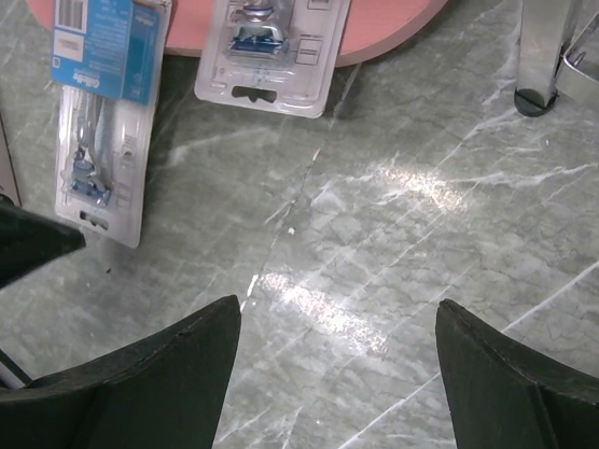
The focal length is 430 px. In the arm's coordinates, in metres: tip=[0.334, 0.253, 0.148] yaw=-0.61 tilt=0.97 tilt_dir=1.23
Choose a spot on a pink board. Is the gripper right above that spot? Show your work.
Pink board: pixel (380, 24)
Going straight down, the gripper lands at: (418, 293)
Gap right in the image: about -0.014 m
Gap up in the image: about 0.163 m
Image right, in the arm's axes = (cos(yaw), sin(yaw)) = (cos(-0.61), sin(-0.61)) = (0.820, -0.573)
Image up, in the arm's axes = (-sin(yaw), cos(yaw)) = (0.573, 0.820)
Move = gap right * image right + gap up * image up = -0.014 * (0.820, -0.573) + 0.163 * (0.573, 0.820) = (0.082, 0.142) m
New position = tip + move = (0.334, 0.253) + (0.082, 0.142) = (0.416, 0.395) m
Distance to move = sqrt(0.082^2 + 0.142^2) = 0.164 m
Lined up (within 0.02 m)? 0.164 >= 0.02, so no
